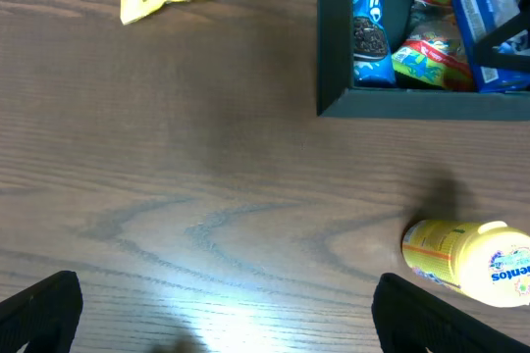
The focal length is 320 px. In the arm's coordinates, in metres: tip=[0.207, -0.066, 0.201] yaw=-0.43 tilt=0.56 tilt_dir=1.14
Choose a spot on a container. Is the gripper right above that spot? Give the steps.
Container: at (473, 256)
Going straight down, the gripper lands at: (222, 234)
Offset right in the picture: about 0.171 m
Offset up in the picture: about -0.006 m
Picture right, in the arm's axes = (cos(yaw), sin(yaw)) = (cos(-0.43), sin(-0.43)) = (0.909, -0.417)
Picture up, in the arm's axes = (-sin(yaw), cos(yaw)) = (0.417, 0.909)
Move = offset right * picture right + offset up * picture up = 0.171 * (0.909, -0.417) + (-0.006) * (0.417, 0.909) = (0.153, -0.077) m
Goal = tip + move = (0.207, -0.066) + (0.153, -0.077) = (0.360, -0.143) m
Distance to move = sqrt(0.153^2 + (-0.077)^2) = 0.171 m
Lined up (within 0.02 m)? 0.171 >= 0.02, so no
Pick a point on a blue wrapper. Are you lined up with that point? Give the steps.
Blue wrapper: at (373, 70)
Going straight down, the gripper lands at: (222, 234)
Offset right in the picture: about 0.122 m
Offset up in the picture: about 0.139 m
Picture right, in the arm's axes = (cos(yaw), sin(yaw)) = (cos(-0.43), sin(-0.43)) = (0.909, -0.417)
Picture up, in the arm's axes = (-sin(yaw), cos(yaw)) = (0.417, 0.909)
Move = offset right * picture right + offset up * picture up = 0.122 * (0.909, -0.417) + 0.139 * (0.417, 0.909) = (0.169, 0.075) m
Goal = tip + move = (0.207, -0.066) + (0.169, 0.075) = (0.376, 0.009) m
Distance to move = sqrt(0.169^2 + 0.075^2) = 0.185 m
Lined up (within 0.02 m)? 0.185 >= 0.02, so no
